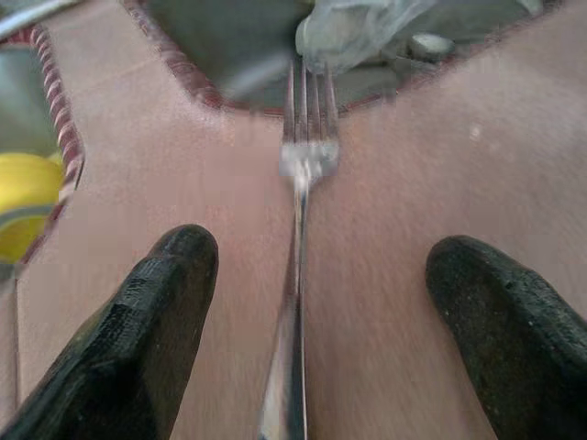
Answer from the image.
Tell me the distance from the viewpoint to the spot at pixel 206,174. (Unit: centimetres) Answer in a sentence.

In this image, the depth of the spot at pixel 206,174 is roughly 16.2 cm.

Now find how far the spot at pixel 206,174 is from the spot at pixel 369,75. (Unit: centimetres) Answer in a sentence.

The distance separating the spot at pixel 369,75 and the spot at pixel 206,174 is roughly 28.8 cm.

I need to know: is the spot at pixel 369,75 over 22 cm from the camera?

Yes

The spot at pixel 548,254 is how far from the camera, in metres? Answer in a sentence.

The distance from the camera to the spot at pixel 548,254 is 0.107 m.

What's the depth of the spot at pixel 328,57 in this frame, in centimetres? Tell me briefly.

The spot at pixel 328,57 sits 40.5 cm from the camera.

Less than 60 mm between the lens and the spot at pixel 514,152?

No

